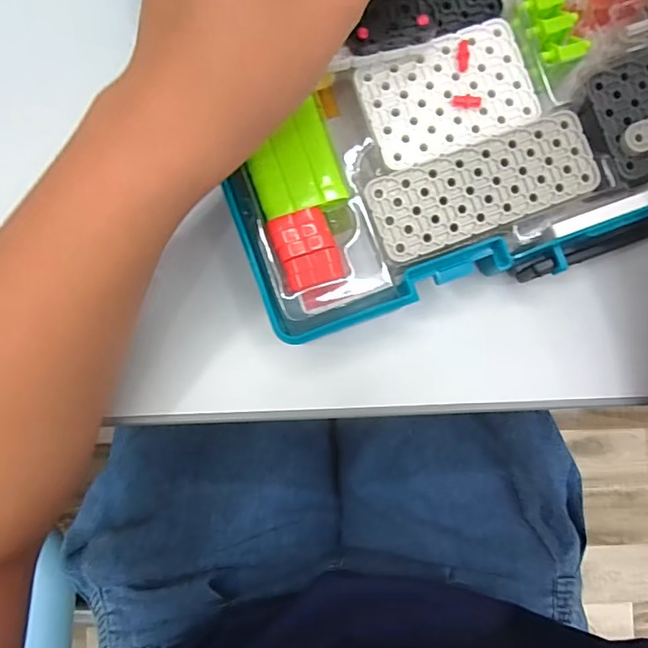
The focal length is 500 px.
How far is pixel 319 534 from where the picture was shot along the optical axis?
395 mm

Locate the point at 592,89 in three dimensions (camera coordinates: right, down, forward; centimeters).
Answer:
(12.1, -10.4, 22.3)

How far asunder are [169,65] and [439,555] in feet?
1.08

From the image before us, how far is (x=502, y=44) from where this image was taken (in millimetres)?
232

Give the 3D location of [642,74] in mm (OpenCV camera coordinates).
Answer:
(144, -111, 223)

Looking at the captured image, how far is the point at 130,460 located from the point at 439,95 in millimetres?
343

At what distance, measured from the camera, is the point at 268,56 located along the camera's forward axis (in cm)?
16.5

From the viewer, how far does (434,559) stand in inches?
13.44

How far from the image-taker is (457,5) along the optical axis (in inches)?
9.24

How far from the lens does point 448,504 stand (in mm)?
363

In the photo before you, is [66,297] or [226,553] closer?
[66,297]

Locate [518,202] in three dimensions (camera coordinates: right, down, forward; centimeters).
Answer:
(8.7, -5.3, 21.9)

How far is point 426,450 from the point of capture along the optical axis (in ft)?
1.24

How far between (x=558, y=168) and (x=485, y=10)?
8.0 cm

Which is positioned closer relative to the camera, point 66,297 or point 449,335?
point 66,297

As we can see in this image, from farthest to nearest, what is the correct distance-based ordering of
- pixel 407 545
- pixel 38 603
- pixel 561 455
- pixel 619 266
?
pixel 38 603 > pixel 561 455 > pixel 407 545 > pixel 619 266

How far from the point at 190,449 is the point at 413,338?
21.1 centimetres

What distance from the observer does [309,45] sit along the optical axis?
170mm

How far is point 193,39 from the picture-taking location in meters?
0.16

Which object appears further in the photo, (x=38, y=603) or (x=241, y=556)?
(x=38, y=603)

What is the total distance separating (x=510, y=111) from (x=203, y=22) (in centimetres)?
14.0

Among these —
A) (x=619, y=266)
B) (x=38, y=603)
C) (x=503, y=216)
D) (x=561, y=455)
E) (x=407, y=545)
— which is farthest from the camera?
(x=38, y=603)

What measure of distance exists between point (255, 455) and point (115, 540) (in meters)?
0.12
